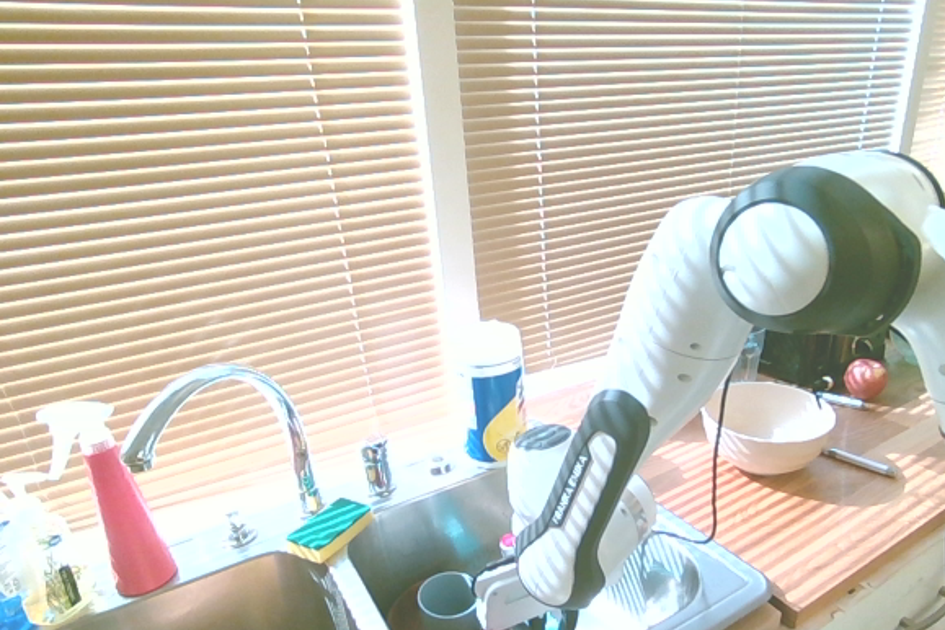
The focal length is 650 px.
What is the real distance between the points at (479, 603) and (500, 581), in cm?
4.1
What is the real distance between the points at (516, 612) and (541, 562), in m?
0.21
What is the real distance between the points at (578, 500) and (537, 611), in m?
0.29
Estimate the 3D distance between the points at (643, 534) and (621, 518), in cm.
4.7
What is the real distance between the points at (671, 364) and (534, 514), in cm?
28.2
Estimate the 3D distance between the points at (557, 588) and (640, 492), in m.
0.14
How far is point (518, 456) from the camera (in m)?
0.73
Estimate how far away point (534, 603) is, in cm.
81.1
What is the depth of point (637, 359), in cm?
56.1
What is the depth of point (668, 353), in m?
0.55
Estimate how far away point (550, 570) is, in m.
0.63
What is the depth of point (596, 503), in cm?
58.9
